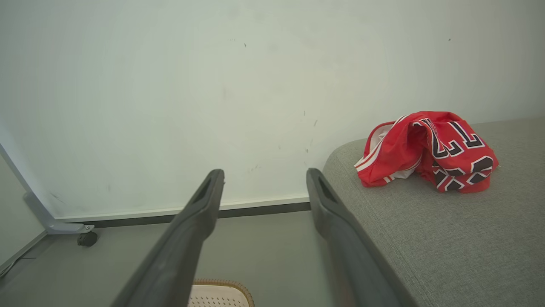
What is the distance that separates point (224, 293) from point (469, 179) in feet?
1.624

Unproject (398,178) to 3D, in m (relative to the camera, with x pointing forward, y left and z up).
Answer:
(0.356, -0.217, -0.016)

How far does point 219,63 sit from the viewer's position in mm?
581

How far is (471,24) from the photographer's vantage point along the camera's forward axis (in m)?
0.513

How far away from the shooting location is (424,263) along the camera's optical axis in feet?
0.777

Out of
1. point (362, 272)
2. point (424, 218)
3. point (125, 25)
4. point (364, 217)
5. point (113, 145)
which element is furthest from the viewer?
point (113, 145)

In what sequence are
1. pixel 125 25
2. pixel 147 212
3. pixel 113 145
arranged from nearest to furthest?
pixel 125 25 < pixel 113 145 < pixel 147 212

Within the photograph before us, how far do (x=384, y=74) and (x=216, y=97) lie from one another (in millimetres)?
495

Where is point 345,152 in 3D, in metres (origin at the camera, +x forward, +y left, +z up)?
(0.503, -0.177, 0.041)

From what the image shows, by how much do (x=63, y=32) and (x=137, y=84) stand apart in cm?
24.0

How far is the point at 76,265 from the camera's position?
2.314 ft

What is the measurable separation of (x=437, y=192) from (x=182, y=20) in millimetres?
688

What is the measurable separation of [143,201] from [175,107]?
41.8 cm

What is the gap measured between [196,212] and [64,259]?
3.452 ft

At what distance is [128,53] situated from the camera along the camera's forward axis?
0.569 metres

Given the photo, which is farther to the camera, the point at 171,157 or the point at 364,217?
the point at 171,157

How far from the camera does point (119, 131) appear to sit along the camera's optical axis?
2.216ft

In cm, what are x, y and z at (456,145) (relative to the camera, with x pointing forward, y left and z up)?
(27.4, -25.0, 3.3)

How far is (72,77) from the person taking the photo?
0.599 metres

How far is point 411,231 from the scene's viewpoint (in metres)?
0.272

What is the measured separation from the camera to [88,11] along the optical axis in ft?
1.707

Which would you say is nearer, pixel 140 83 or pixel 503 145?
pixel 503 145

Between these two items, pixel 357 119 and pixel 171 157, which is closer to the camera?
pixel 357 119
